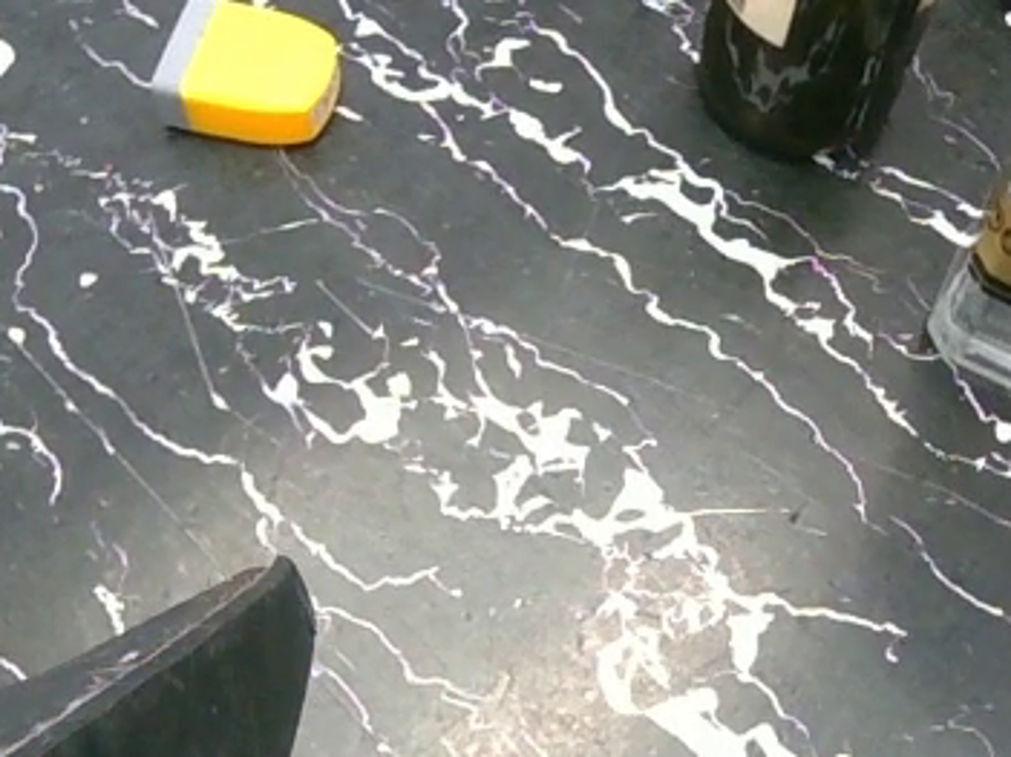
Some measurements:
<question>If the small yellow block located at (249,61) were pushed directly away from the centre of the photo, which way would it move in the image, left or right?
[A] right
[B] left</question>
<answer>B</answer>
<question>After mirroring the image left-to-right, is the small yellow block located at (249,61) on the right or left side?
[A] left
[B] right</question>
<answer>B</answer>
